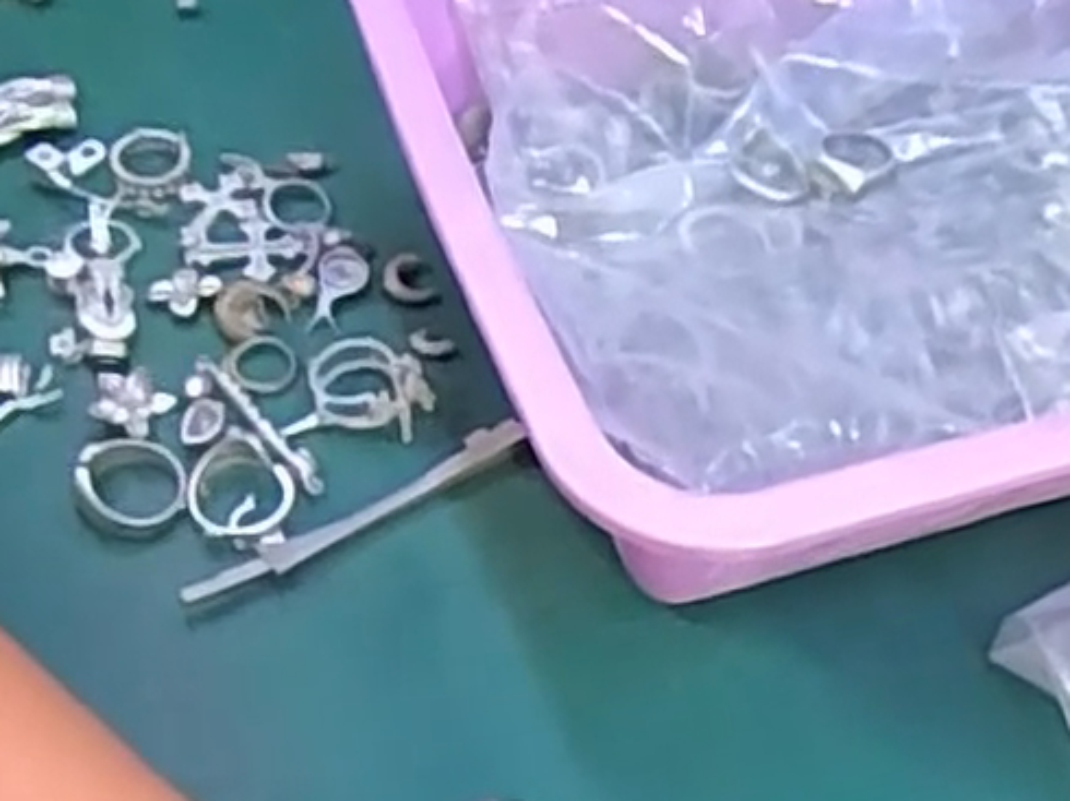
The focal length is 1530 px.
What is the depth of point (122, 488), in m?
0.38
